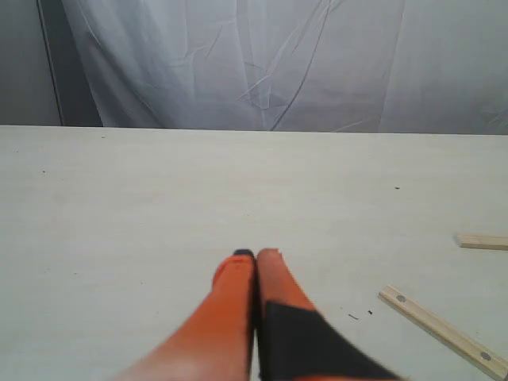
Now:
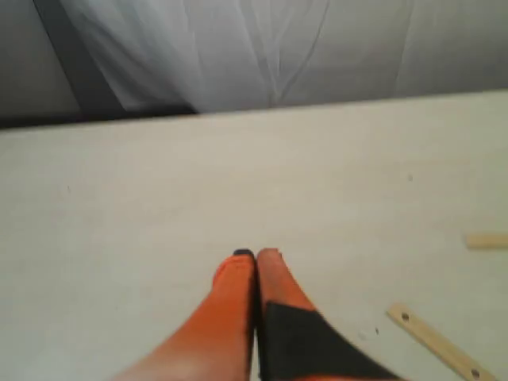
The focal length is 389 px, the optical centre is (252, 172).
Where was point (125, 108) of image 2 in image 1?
hidden
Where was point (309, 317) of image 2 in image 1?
on the gripper
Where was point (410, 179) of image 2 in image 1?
[399, 191]
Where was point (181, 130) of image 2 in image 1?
[168, 136]
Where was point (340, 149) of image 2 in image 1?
[328, 163]
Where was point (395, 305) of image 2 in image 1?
[388, 287]
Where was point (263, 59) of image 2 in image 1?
[256, 93]
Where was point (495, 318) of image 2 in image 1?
[500, 308]
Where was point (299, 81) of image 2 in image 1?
[288, 118]
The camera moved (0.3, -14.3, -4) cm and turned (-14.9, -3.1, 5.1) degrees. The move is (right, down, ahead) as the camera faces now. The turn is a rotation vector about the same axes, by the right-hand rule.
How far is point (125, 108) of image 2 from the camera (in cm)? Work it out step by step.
Match in image 1: hidden, so can't triangulate
Depth ≈ 104.2 cm
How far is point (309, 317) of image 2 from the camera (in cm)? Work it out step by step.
Match in image 1: it moves with the camera, so can't triangulate
Depth ≈ 8.0 cm
